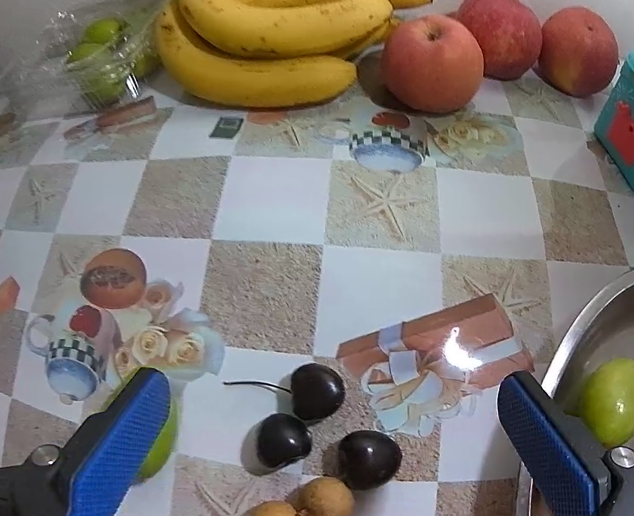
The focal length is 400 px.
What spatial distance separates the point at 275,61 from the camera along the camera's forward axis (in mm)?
256

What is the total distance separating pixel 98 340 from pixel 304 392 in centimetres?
13.3

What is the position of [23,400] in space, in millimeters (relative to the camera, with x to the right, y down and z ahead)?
(-194, 93, 195)

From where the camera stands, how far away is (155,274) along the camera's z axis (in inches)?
8.89

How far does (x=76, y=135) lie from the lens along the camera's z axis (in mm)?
290

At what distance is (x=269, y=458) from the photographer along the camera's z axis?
164mm

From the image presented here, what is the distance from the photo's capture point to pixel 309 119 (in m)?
0.270

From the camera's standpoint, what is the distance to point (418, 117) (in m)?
0.265

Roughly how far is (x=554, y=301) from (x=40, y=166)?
0.399m

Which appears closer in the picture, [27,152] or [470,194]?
[470,194]

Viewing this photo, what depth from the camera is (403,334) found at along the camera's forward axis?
19.9 cm

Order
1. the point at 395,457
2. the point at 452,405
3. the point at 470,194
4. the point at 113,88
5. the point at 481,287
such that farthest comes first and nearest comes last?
the point at 113,88, the point at 470,194, the point at 481,287, the point at 452,405, the point at 395,457

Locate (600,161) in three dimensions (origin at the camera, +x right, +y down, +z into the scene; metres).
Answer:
(0.216, -0.074, 0.240)

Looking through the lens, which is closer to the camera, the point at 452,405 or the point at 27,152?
the point at 452,405

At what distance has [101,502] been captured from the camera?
66mm

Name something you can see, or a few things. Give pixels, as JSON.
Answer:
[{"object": "clear bag", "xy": [101, 49]}, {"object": "green fruit", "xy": [162, 436]}]

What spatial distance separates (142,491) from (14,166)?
302 millimetres

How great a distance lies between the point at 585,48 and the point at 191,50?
31.3cm
